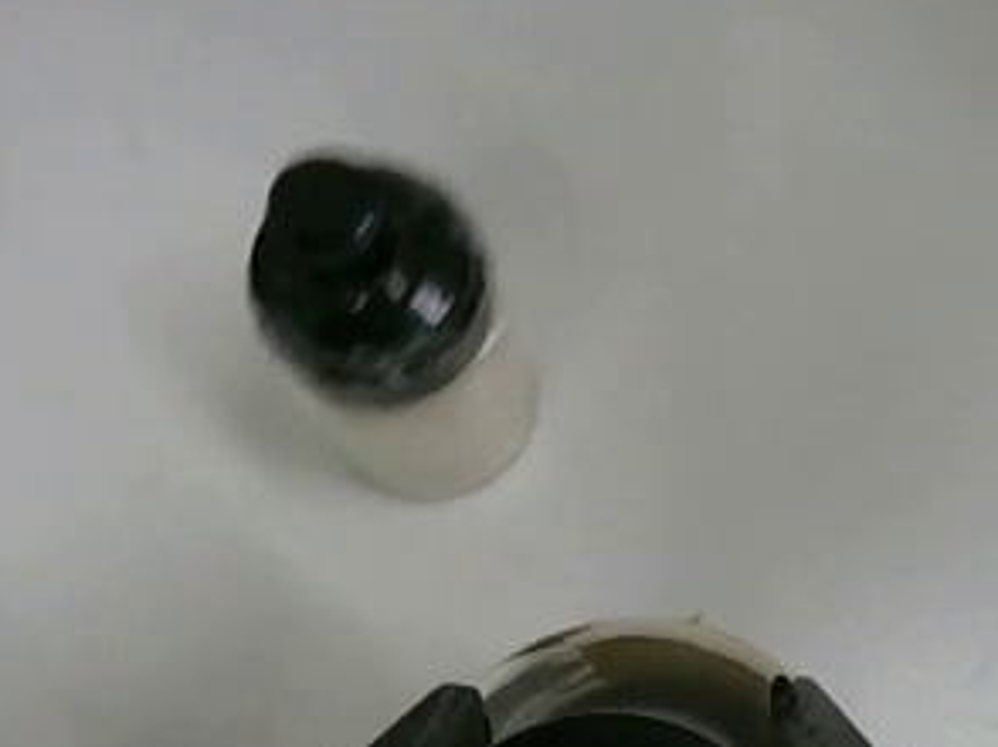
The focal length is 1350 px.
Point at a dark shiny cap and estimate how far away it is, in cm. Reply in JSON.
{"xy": [368, 263], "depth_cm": 30.1}
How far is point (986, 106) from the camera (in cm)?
45.1
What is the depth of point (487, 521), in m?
0.416
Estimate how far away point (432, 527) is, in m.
0.415
